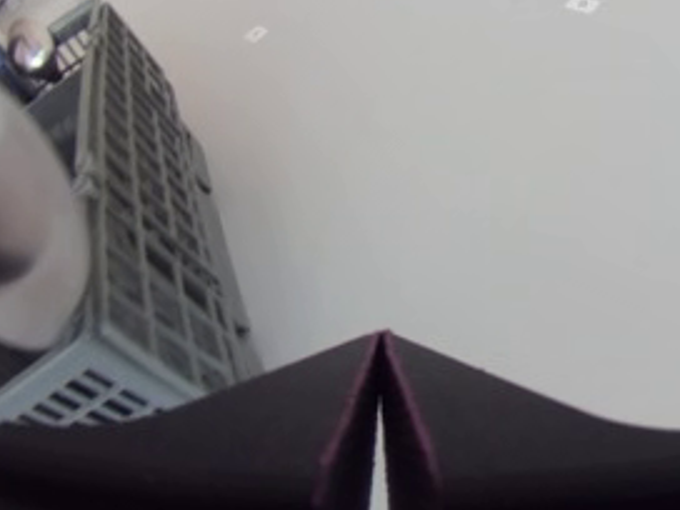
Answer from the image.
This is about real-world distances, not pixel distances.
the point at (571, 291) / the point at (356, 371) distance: 6.1 inches.
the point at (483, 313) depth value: 8.6 inches.
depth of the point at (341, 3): 15.0 inches.
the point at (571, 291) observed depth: 8.2 inches.
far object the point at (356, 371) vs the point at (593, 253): The point at (593, 253).
